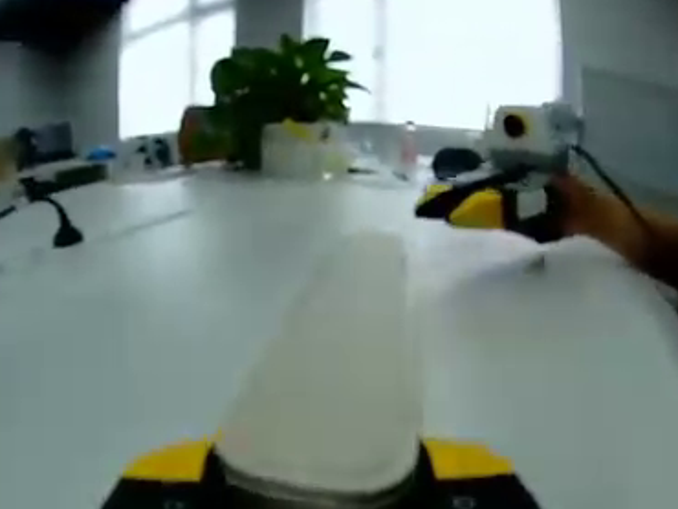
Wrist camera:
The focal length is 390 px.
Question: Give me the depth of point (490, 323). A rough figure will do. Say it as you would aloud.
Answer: Twenty-two centimetres.

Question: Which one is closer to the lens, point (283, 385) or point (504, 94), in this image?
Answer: Point (283, 385).

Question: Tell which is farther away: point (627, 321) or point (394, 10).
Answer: Point (394, 10).

